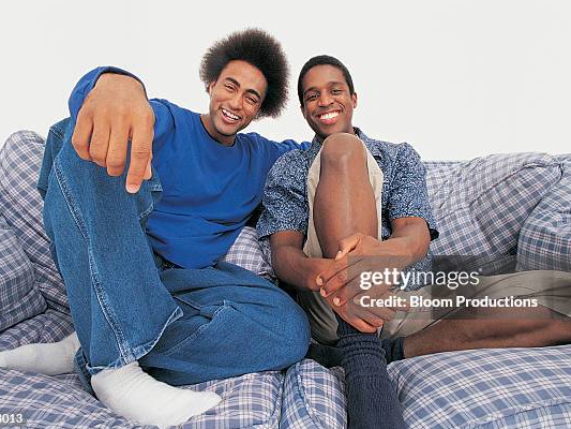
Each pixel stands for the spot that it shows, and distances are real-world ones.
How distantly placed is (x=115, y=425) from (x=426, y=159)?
1.58 meters

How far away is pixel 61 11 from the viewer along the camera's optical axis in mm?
2027

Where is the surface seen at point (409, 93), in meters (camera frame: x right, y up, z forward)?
(0.46, 0.45, 2.13)

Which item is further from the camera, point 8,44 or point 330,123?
point 8,44

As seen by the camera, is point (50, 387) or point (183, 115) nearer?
point (50, 387)

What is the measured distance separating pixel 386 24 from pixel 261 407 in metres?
1.55

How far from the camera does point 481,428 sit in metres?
0.90

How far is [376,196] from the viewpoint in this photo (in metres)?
1.28

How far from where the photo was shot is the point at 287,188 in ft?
4.71

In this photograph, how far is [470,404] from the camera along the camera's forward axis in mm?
934

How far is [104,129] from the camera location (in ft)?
2.47

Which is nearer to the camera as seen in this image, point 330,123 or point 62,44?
point 330,123

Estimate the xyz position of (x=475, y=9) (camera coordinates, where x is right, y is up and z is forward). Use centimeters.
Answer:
(67, 72, 202)

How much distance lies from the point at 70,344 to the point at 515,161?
123 centimetres

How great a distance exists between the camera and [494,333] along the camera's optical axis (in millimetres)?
1149

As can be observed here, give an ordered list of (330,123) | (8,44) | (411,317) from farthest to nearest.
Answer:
(8,44) > (330,123) > (411,317)

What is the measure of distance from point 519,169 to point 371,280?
77 cm

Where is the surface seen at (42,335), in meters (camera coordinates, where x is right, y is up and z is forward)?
(-0.59, -0.29, 1.39)

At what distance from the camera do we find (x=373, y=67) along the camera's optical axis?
2096 mm

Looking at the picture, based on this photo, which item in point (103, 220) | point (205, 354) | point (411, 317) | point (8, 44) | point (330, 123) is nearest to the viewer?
point (103, 220)

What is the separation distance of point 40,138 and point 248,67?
2.11 ft

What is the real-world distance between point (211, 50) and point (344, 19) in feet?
1.92

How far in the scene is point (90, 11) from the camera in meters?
2.04
